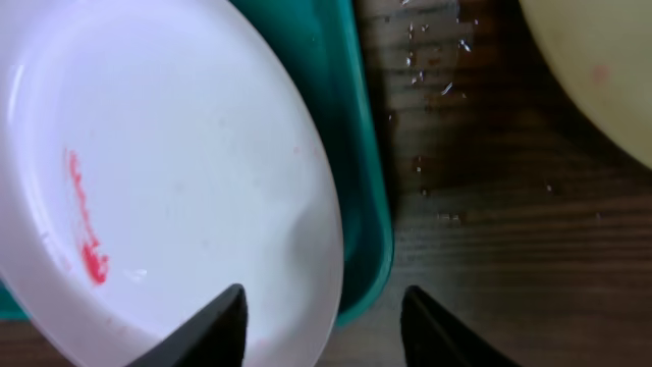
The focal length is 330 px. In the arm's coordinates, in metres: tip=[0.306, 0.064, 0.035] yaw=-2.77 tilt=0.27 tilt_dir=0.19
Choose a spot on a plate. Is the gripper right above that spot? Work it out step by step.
Plate: at (168, 198)
Going straight down, the gripper lands at: (344, 247)
Gap right in the image ≈ -0.080 m
Gap up in the image ≈ 0.007 m
Image right, in the arm's axes = (cos(yaw), sin(yaw)) = (cos(-2.77), sin(-2.77)) = (-0.932, -0.363)
Image up, in the arm's axes = (-sin(yaw), cos(yaw)) = (0.363, -0.932)
Move = gap right × image right + gap up × image up = -0.080 × (-0.932, -0.363) + 0.007 × (0.363, -0.932) = (0.077, 0.023) m
Goal = tip + move = (0.306, 0.064) + (0.077, 0.023) = (0.383, 0.087) m
Length of the move = √(0.077² + 0.023²) = 0.080 m
Lined up (within 0.02 m)? 0.080 ≥ 0.02, so no
